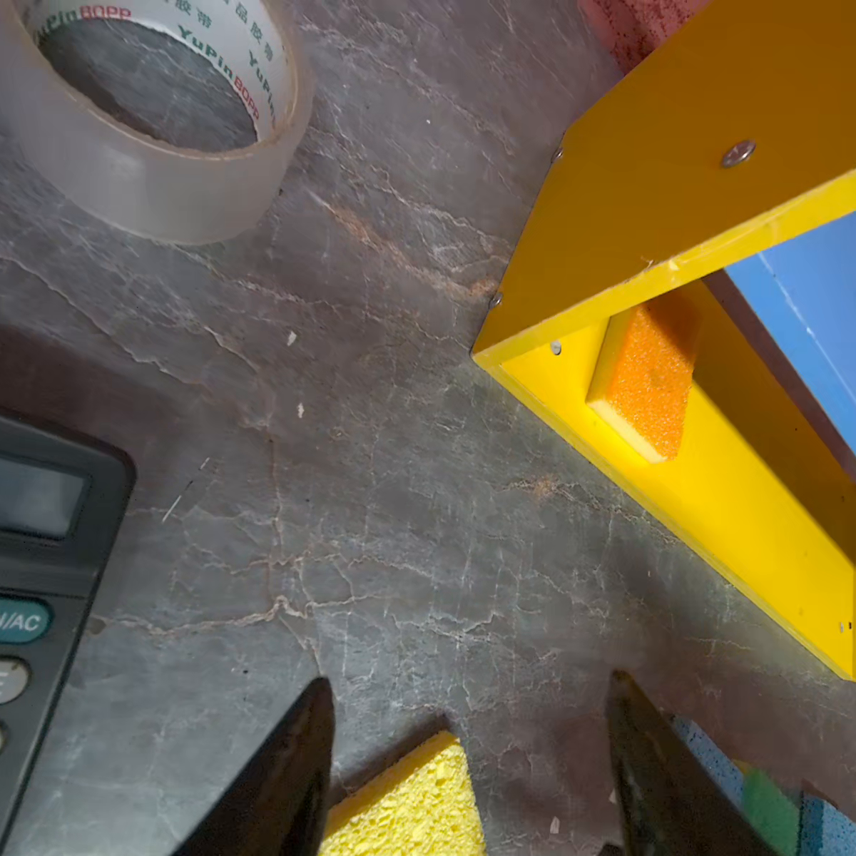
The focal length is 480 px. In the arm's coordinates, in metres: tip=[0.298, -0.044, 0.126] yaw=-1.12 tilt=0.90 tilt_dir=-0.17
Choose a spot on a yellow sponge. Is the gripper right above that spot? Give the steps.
Yellow sponge: pixel (411, 815)
Spot straight below the gripper: (284, 624)
Gap right in the image ≈ 0.050 m
Gap up in the image ≈ -0.069 m
Image right, in the arm's axes = (cos(yaw), sin(yaw)) = (cos(-1.12), sin(-1.12)) = (0.436, -0.900)
Image up, in the arm's axes = (-sin(yaw), cos(yaw)) = (0.900, 0.436)
Move = gap right · image right + gap up · image up = 0.050 · (0.436, -0.900) + (-0.069) · (0.900, 0.436) = (-0.040, -0.075) m
Goal = tip + move = (0.298, -0.044) + (-0.040, -0.075) = (0.258, -0.119) m
Length of the move = √((-0.040)² + (-0.075)²) = 0.085 m
Lined up (within 0.02 m)? 0.085 ≥ 0.02, so no
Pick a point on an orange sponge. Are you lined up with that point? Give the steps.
Orange sponge: pixel (644, 369)
Spot straight below the gripper: (284, 624)
Gap right in the image ≈ 0.198 m
Gap up in the image ≈ 0.127 m
Image right, in the arm's axes = (cos(yaw), sin(yaw)) = (cos(-1.12), sin(-1.12)) = (0.436, -0.900)
Image up, in the arm's axes = (-sin(yaw), cos(yaw)) = (0.900, 0.436)
Move = gap right · image right + gap up · image up = 0.198 · (0.436, -0.900) + 0.127 · (0.900, 0.436) = (0.201, -0.123) m
Goal = tip + move = (0.298, -0.044) + (0.201, -0.123) = (0.499, -0.167) m
Length of the move = √(0.201² + (-0.123)²) = 0.236 m
Lined up (within 0.02 m)? 0.236 ≥ 0.02, so no
